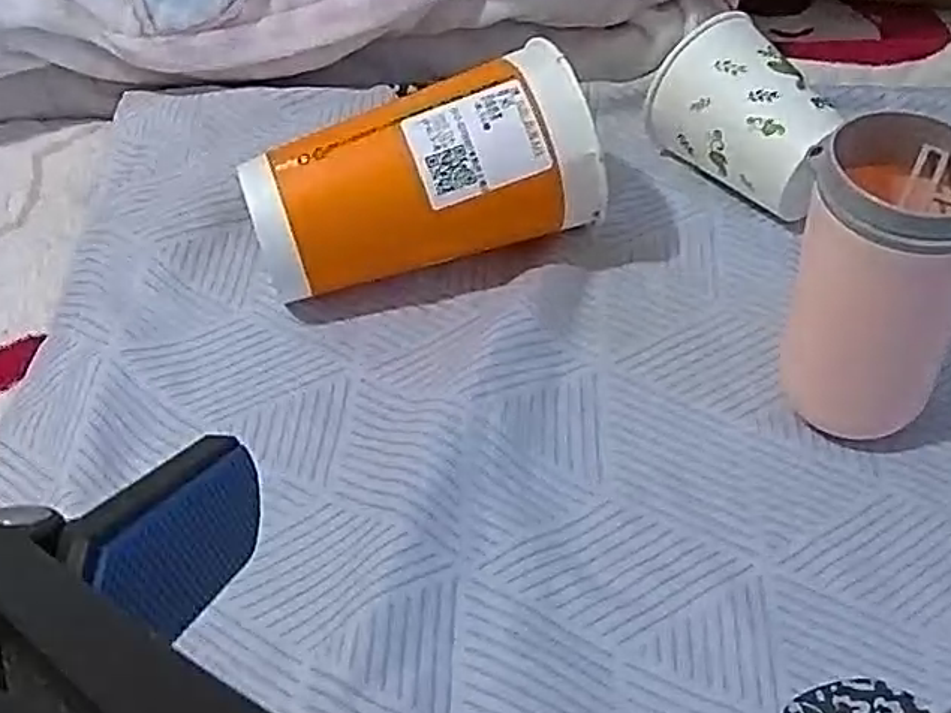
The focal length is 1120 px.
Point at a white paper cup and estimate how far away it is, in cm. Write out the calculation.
Position in the image: (734, 110)
Opposite edges: (711, 175), (783, 52)
Apparent size = sqrt((783 - 711)**2 + (175 - 52)**2) = 143 px
Actual size ~ 6.3 cm
Depth = focal length * actual size / apparent size = 1120 * 6.3 / 143 = 49.3 cm
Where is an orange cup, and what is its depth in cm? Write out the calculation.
Position in the image: (484, 158)
Opposite edges: (256, 232), (592, 120)
Apparent size = sqrt((592 - 256)**2 + (232 - 120)**2) = 354 px
Actual size ~ 13.4 cm
Depth = focal length * actual size / apparent size = 1120 * 13.4 / 354 = 42.4 cm
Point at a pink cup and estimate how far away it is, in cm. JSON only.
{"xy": [900, 217], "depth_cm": 32.8}
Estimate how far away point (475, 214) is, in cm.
42.5
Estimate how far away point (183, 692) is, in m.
0.067
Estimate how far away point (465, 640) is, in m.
0.324
